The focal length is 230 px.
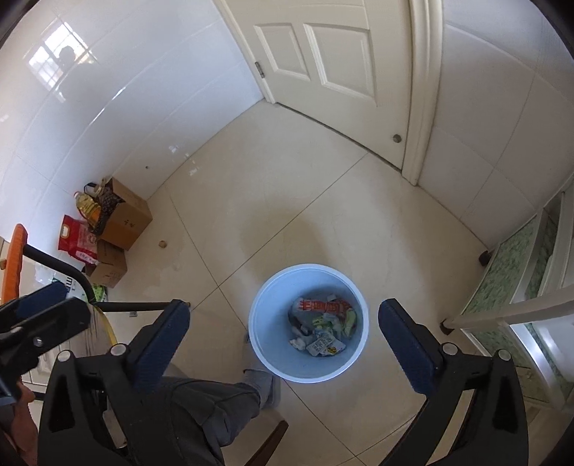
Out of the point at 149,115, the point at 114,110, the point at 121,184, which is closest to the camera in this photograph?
the point at 114,110

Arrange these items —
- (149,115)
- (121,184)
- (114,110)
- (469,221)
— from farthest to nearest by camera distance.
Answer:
(121,184)
(149,115)
(114,110)
(469,221)

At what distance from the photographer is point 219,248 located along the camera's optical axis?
0.89 m

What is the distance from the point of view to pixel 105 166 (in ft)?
2.87

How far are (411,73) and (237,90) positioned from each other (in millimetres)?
1002

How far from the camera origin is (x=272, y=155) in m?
1.01

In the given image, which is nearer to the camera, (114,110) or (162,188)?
(114,110)

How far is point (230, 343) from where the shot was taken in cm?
73.1

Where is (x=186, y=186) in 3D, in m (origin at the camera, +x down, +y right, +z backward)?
(-0.245, -0.524, -1.095)

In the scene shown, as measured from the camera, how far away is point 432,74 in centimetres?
36.1

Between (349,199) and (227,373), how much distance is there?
785 mm

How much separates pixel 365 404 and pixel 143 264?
3.760 ft

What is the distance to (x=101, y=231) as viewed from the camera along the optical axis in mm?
883

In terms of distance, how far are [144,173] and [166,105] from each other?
407 mm

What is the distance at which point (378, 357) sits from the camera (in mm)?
586

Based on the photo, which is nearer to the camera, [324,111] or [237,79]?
[324,111]

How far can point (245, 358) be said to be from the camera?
0.64 meters

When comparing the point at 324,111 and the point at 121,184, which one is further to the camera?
the point at 121,184

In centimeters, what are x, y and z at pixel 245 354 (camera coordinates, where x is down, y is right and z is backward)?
(39.3, -13.2, -65.5)

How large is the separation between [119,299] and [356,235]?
1.23m

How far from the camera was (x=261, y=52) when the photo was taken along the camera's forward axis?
2.571ft

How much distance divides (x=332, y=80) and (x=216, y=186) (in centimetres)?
69.7

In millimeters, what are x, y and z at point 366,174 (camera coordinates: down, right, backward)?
(-230, 314, -843)
